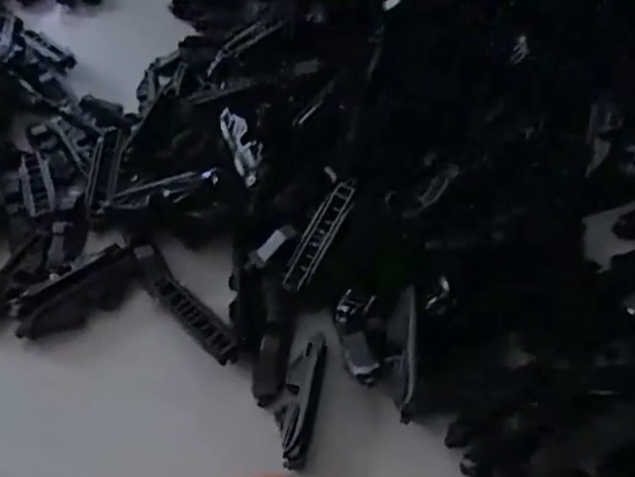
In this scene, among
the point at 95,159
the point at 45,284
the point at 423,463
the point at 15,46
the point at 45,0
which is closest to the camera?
the point at 423,463

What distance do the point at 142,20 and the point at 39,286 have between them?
1.052 feet

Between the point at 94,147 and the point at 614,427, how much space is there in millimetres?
397

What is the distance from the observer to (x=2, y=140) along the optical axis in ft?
1.612

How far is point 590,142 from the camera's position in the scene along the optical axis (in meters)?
0.490

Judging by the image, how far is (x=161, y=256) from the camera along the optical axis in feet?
1.428

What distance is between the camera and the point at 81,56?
579 millimetres

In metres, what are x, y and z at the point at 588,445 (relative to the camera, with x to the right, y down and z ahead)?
(0.150, 0.114, 0.362)

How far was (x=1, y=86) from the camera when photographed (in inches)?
20.82

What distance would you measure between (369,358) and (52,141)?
30.0cm

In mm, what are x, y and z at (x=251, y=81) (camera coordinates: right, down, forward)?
(-52, -123, 514)

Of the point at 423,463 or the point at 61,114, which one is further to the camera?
the point at 61,114

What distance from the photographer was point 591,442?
36.3 cm

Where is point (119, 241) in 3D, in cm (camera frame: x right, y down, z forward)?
(-13.3, 0.2, 44.1)

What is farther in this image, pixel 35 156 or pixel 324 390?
pixel 35 156

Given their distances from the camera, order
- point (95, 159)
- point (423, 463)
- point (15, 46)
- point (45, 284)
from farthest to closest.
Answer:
point (15, 46) → point (95, 159) → point (45, 284) → point (423, 463)

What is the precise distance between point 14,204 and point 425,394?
0.990 feet

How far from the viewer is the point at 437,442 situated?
1.186 ft

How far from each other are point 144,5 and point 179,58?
0.112m

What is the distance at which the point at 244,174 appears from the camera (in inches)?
17.67

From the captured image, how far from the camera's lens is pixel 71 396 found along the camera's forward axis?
40.6 centimetres

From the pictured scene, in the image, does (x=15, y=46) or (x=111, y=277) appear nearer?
(x=111, y=277)

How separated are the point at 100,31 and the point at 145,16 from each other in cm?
4.6
